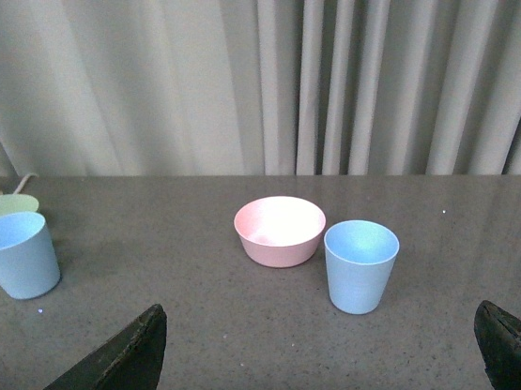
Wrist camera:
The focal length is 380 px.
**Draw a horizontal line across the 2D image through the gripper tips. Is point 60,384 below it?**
yes

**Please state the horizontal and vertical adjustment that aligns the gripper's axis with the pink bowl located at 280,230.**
left 21 millimeters, then down 204 millimeters

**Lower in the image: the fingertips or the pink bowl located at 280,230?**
the fingertips

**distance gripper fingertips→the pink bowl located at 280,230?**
446 millimeters

